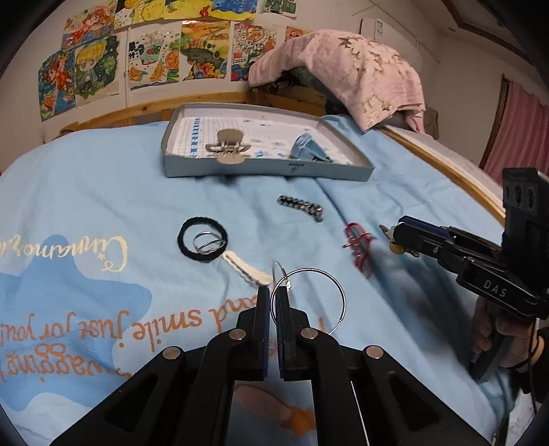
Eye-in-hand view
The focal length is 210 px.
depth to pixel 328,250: 20.2 cm
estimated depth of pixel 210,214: 23.6 cm
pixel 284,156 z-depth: 34.3 cm
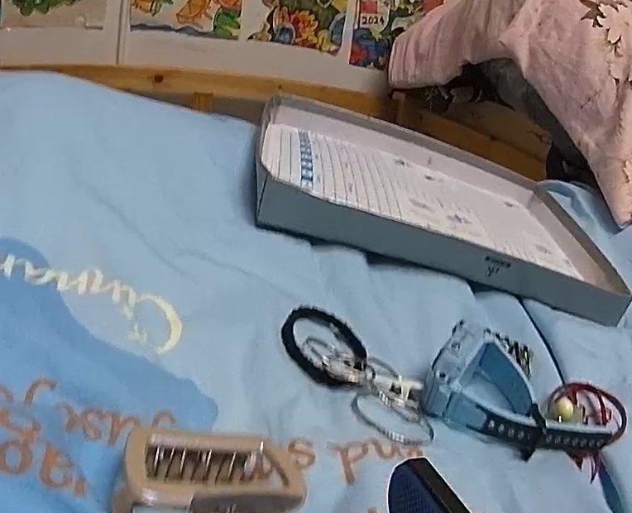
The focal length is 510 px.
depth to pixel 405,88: 119.0 cm
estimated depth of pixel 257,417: 21.7 cm
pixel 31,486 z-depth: 12.5 cm
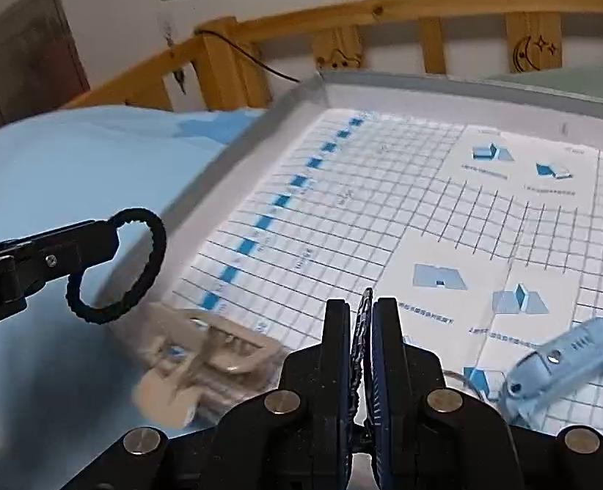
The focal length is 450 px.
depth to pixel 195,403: 17.0 cm
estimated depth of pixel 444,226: 23.8 cm
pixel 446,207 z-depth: 24.7 cm
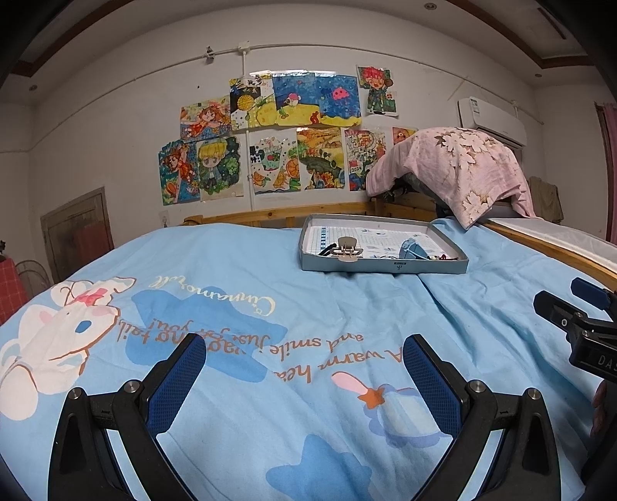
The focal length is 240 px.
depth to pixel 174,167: 113.4 cm
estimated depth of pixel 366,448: 13.1 cm
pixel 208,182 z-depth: 119.7 cm
